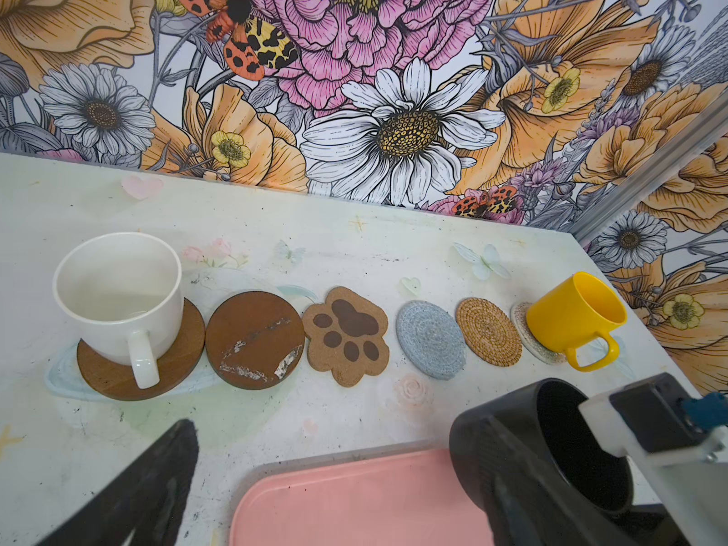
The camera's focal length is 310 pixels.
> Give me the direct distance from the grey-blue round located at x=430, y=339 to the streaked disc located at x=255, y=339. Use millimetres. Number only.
234
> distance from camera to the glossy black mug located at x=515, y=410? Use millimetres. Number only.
246
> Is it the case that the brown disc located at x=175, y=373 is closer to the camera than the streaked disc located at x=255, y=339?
Yes
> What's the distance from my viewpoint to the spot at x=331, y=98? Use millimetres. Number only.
443
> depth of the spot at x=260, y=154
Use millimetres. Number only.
483
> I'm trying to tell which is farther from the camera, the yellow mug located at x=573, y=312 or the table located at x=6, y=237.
yellow mug
